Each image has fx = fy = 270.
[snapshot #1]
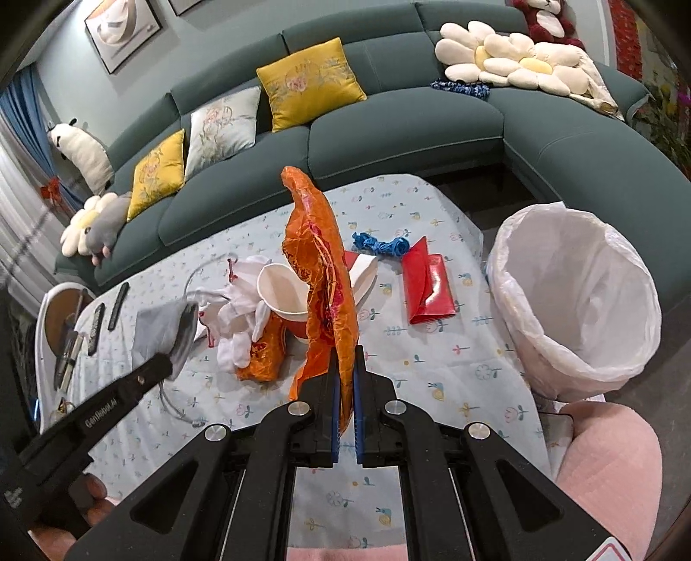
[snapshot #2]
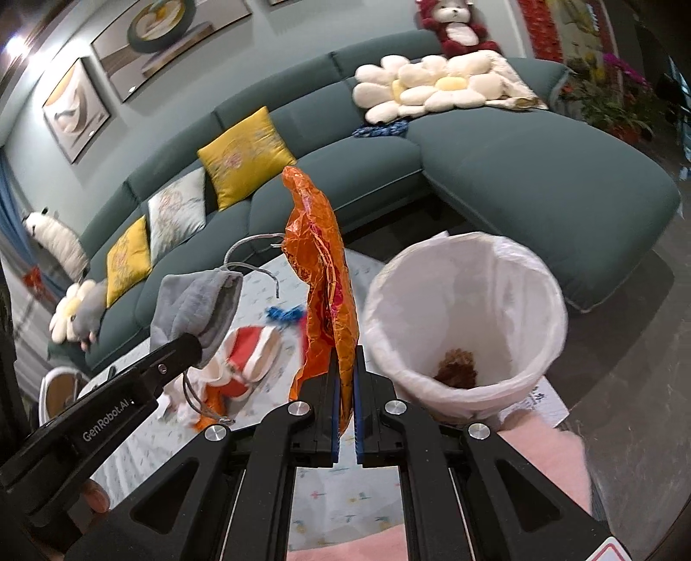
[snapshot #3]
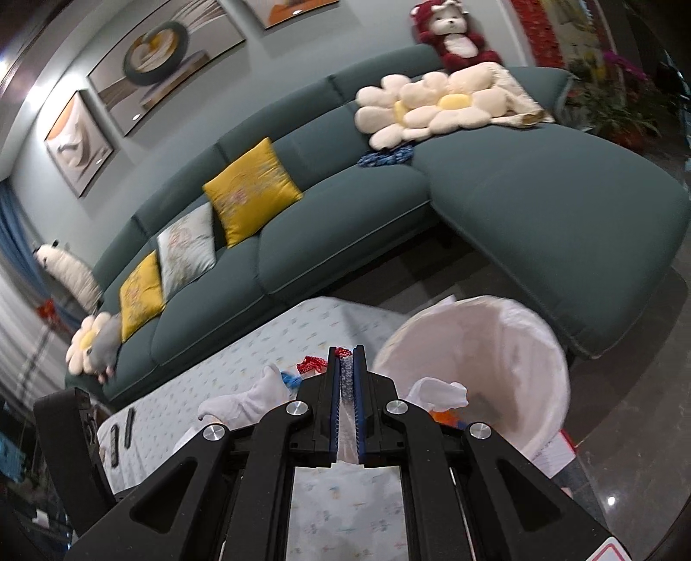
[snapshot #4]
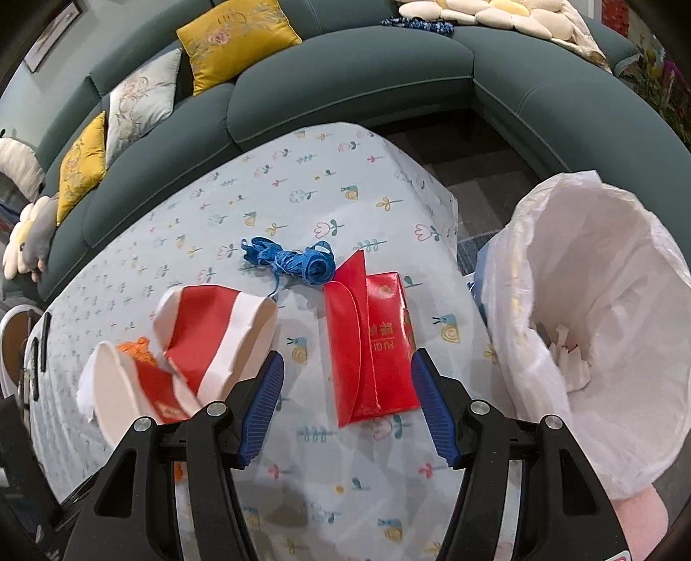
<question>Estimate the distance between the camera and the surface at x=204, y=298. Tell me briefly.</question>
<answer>Maybe 6.6 inches.</answer>
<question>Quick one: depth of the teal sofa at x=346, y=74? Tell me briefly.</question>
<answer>19.5 inches.</answer>
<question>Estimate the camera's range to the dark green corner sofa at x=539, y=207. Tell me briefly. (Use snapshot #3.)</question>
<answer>Maybe 19.2 inches.</answer>
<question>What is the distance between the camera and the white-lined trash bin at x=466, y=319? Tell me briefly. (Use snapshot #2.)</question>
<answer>That's 18.3 inches.</answer>
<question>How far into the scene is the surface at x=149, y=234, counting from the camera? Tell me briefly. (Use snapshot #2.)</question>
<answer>About 48.3 inches.</answer>
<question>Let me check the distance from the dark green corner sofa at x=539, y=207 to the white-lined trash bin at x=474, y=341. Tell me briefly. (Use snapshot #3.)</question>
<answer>14.8 inches or so.</answer>
